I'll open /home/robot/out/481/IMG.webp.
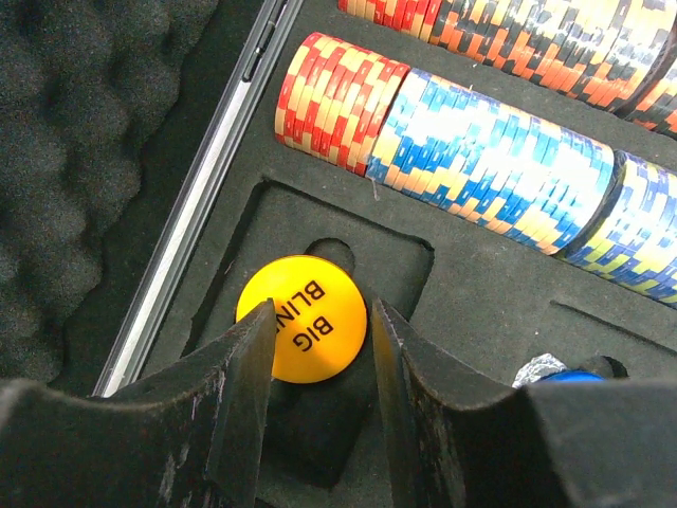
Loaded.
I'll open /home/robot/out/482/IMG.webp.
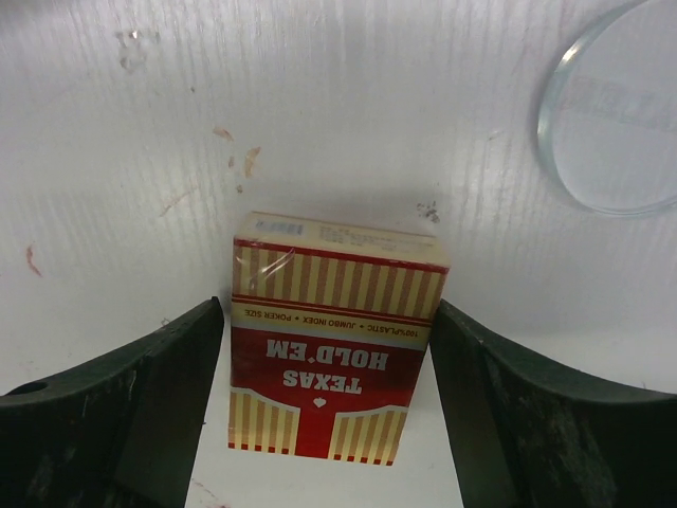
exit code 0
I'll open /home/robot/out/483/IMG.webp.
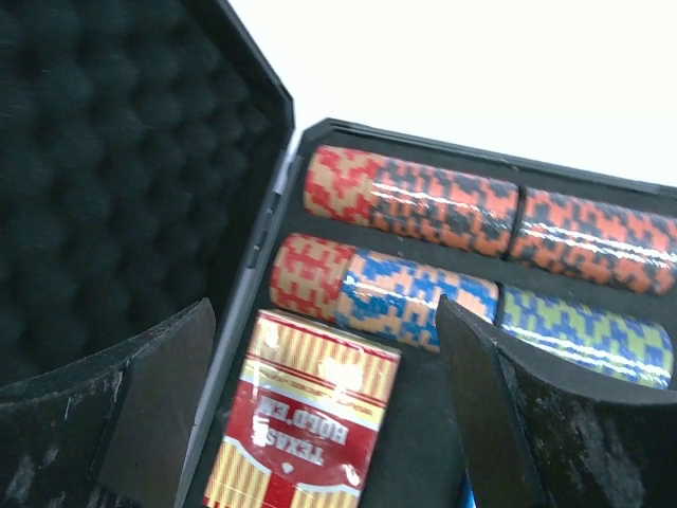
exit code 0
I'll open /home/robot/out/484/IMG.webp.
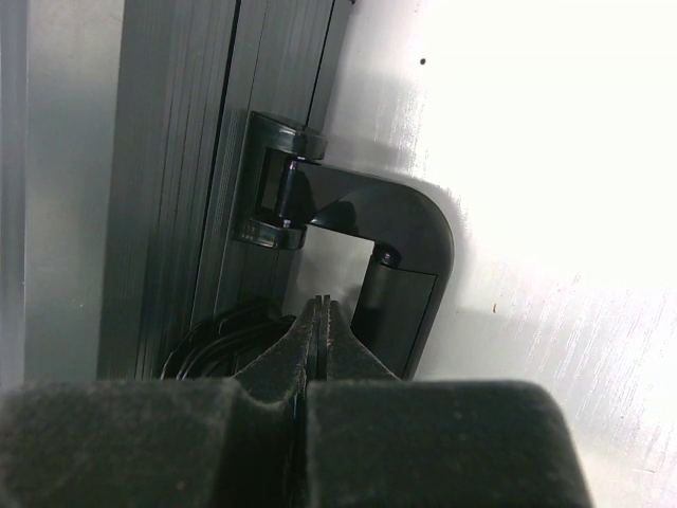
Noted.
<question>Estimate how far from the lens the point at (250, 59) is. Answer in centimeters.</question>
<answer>Around 10.9 cm.</answer>
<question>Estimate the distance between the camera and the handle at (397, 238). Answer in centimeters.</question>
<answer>Around 13.0 cm.</answer>
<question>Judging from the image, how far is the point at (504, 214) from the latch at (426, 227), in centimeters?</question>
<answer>Around 2.6 cm.</answer>
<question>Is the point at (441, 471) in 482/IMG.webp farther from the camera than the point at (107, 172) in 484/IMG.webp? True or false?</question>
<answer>True.</answer>
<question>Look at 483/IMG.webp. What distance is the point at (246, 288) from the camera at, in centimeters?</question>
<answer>Around 21.5 cm.</answer>
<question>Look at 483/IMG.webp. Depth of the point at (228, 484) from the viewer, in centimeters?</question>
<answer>Around 18.2 cm.</answer>
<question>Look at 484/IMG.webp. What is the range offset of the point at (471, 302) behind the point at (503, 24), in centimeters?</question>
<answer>Around 2.0 cm.</answer>
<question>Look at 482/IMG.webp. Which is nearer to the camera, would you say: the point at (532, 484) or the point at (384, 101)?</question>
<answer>The point at (532, 484).</answer>
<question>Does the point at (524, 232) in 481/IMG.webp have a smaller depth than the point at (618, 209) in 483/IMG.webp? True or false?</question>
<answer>True.</answer>
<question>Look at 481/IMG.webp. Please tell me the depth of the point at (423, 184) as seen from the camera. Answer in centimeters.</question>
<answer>Around 13.4 cm.</answer>
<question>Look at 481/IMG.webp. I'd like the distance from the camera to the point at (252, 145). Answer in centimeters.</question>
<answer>Around 14.7 cm.</answer>
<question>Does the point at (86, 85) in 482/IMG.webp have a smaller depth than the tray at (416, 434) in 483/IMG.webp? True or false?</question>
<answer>True.</answer>
